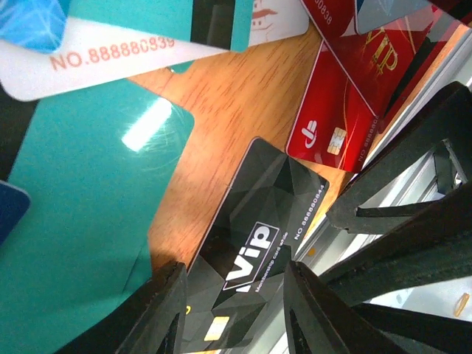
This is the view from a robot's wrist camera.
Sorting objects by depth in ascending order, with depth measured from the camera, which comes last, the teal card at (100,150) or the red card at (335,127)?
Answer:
The red card.
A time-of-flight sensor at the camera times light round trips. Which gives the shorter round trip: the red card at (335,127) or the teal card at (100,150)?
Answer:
The teal card.
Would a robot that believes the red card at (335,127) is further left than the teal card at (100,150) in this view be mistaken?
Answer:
Yes.
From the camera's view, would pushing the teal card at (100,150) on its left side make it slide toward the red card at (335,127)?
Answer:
Yes.
